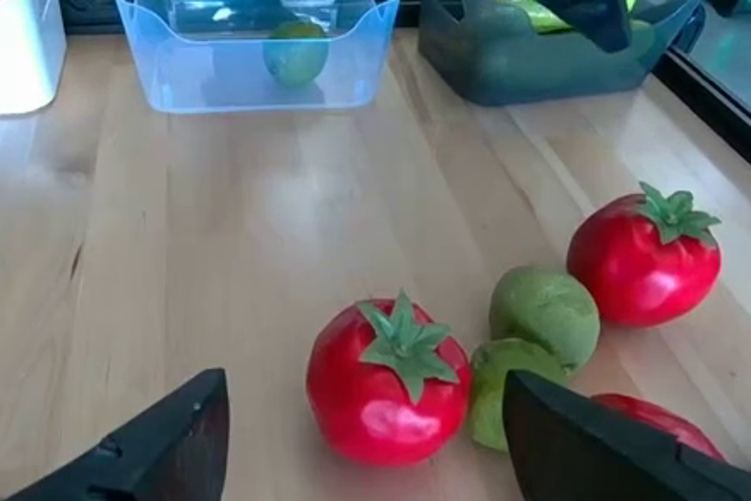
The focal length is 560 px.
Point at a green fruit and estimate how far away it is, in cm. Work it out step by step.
Pixel: (544, 313)
Edges: (493, 290), (598, 334)
Size in the image = √((598 − 493)² + (334 − 290)²) = 114 px
True size ≈ 5.2 cm
Depth = focal length × true size / size in the image = 560 × 5.2 / 114 = 25.5 cm
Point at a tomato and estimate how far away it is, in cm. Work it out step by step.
Pixel: (643, 258)
Edges: (612, 200), (689, 310)
Size in the image = √((689 − 612)² + (310 − 200)²) = 134 px
True size ≈ 6.7 cm
Depth = focal length × true size / size in the image = 560 × 6.7 / 134 = 28.0 cm
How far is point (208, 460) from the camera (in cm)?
8.9
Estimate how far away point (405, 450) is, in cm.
21.5
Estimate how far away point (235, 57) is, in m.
0.389
